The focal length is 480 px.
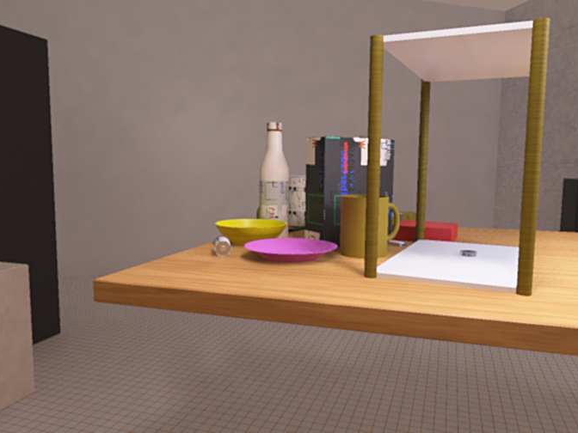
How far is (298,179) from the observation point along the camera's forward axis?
1.106m

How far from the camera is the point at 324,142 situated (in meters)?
0.828

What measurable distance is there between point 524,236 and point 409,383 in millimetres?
1680

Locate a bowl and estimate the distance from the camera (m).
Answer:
(250, 234), 0.839 m

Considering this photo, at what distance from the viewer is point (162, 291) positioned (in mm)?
586

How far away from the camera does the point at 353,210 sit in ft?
2.481

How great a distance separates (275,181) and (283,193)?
30 mm

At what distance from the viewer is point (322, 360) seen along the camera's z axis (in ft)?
7.521

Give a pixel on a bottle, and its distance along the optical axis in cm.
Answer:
[274,179], 95.6 cm

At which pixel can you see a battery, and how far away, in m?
(222,246), 0.768 m

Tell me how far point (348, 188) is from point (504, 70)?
12.65 inches

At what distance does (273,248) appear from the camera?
805 millimetres

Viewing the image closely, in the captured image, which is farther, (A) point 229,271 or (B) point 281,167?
(B) point 281,167

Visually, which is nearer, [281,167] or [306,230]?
[306,230]

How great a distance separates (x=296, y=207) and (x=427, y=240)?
32.6cm

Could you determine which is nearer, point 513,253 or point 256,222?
point 513,253

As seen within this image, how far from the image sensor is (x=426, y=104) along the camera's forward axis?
0.876m

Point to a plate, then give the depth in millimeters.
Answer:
(291,248), 813 millimeters

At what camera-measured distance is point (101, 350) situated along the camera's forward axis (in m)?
2.433

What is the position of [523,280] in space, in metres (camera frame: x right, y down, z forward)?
(0.272, 0.074, 0.541)

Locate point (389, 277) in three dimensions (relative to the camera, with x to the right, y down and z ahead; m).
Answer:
(0.132, 0.080, 0.624)
